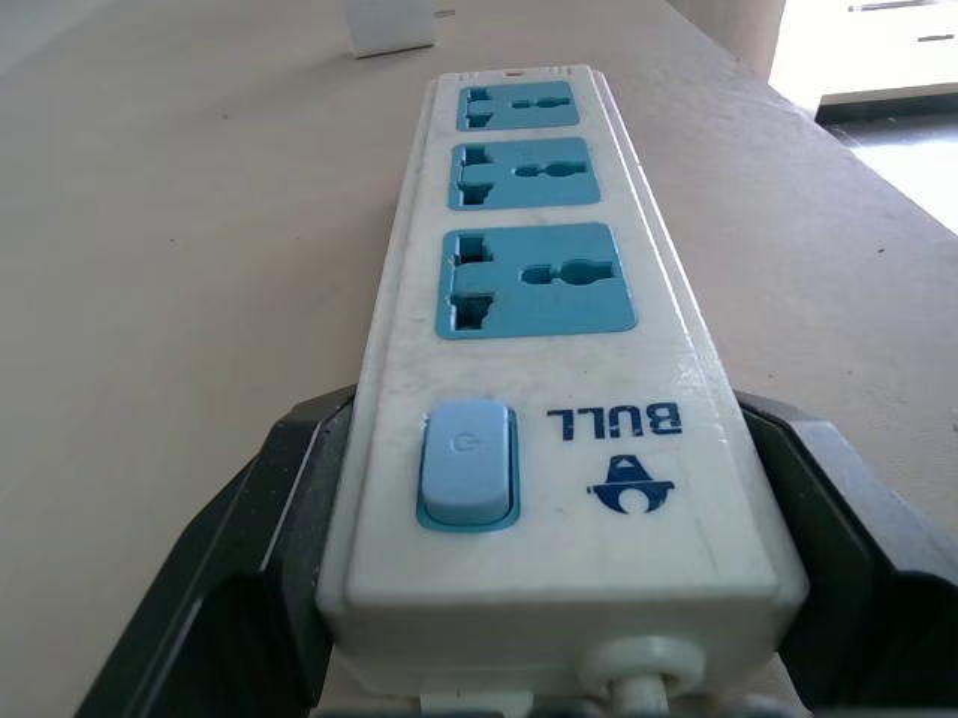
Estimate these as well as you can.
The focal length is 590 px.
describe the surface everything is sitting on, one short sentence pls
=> It's a plain, flat greyish-beige surface with a few small dark specks.
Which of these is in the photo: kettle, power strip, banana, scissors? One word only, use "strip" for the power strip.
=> Strip
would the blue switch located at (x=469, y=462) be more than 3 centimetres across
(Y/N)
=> N
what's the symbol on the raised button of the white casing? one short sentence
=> It has a power symbol on it.
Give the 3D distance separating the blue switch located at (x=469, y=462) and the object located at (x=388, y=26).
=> Close to 30 centimetres.
